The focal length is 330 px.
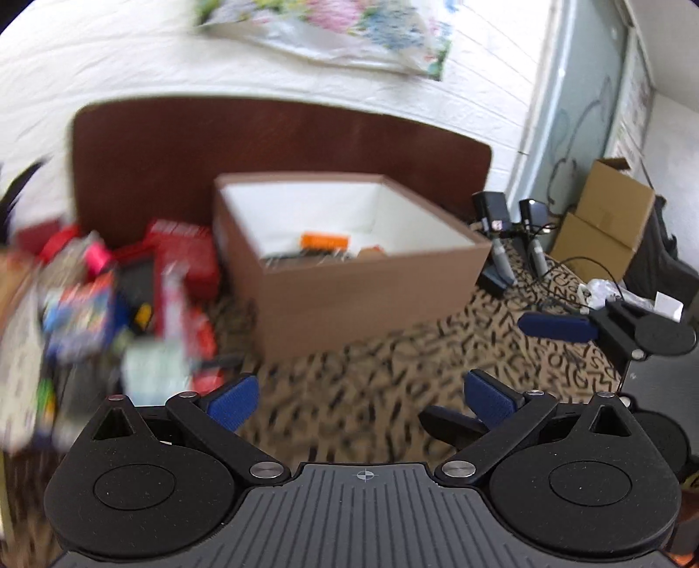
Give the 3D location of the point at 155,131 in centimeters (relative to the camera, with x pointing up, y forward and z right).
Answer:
(21.6, 32.2, -27.1)

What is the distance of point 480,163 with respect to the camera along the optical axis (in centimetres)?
69.4

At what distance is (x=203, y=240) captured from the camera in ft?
1.32

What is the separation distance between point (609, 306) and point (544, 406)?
124 millimetres

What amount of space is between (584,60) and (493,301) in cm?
111.3

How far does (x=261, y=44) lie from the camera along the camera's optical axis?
1.116 feet

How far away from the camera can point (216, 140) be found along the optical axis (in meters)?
0.38

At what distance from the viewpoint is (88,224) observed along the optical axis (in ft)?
1.06

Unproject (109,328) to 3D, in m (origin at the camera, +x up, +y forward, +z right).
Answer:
(-0.024, 0.194, -0.194)

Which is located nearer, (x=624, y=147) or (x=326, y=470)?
(x=326, y=470)

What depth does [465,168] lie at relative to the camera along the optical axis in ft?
2.22

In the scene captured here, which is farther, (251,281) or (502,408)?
(251,281)

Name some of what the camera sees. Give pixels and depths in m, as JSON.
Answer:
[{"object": "letter-patterned rug", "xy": [371, 385], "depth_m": 0.317}]

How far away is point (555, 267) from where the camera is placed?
69.8 cm

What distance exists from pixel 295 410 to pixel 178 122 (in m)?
0.38

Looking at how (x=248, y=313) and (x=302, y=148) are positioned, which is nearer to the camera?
(x=248, y=313)

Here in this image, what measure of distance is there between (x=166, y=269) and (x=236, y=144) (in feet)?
0.69

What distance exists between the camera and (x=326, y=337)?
0.33 metres
